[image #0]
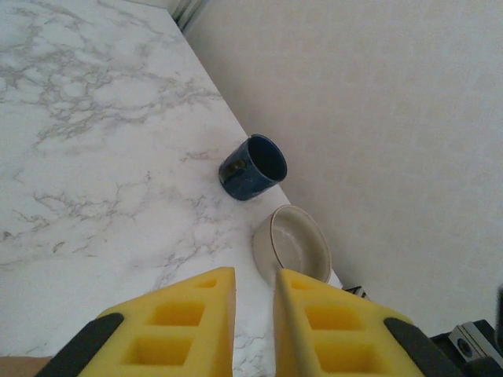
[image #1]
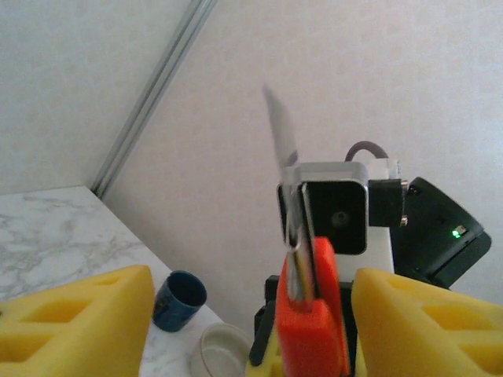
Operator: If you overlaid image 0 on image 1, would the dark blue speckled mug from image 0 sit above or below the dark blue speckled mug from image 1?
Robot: above
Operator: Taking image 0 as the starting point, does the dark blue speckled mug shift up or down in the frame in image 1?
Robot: down
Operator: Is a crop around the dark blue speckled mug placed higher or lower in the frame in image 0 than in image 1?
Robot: higher
